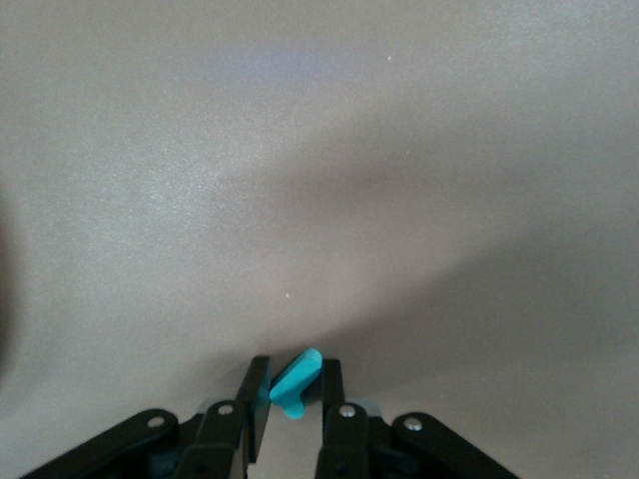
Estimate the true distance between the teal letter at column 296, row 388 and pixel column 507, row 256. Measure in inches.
Approximately 3.8 inches.
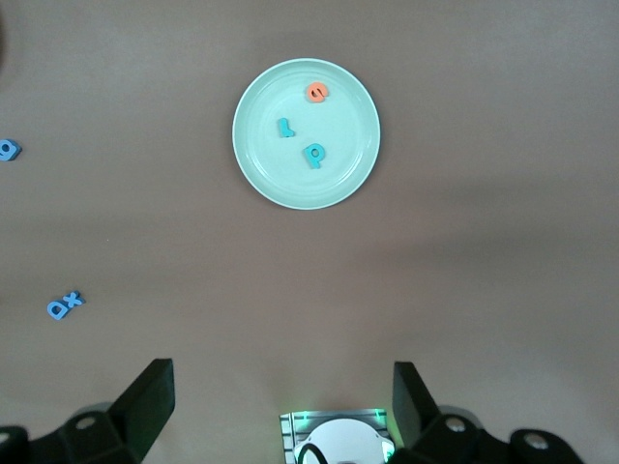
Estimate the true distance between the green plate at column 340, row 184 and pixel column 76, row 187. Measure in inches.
Approximately 15.4 inches.
